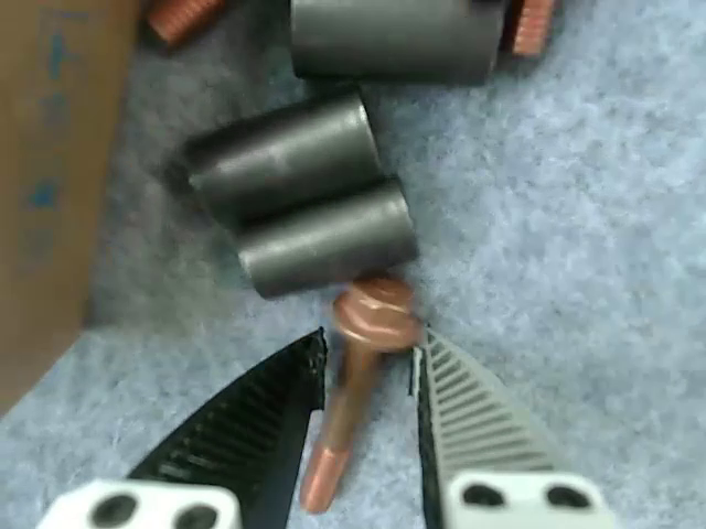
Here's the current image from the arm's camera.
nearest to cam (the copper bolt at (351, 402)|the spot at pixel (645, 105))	the spot at pixel (645, 105)
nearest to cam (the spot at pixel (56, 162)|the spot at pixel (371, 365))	the spot at pixel (56, 162)
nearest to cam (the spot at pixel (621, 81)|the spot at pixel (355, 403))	the spot at pixel (621, 81)
